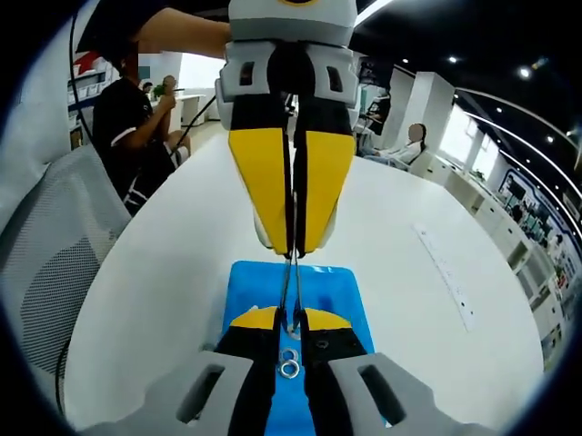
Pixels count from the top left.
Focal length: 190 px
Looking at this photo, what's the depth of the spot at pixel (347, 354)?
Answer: About 6.0 centimeters.
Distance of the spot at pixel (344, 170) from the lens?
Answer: 7.3 centimeters from the camera.
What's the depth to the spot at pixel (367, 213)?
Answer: 40.0 centimeters, roughly.
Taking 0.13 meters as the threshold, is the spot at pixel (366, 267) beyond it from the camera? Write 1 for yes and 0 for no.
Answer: 1
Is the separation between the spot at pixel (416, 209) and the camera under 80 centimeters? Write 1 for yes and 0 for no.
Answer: 1
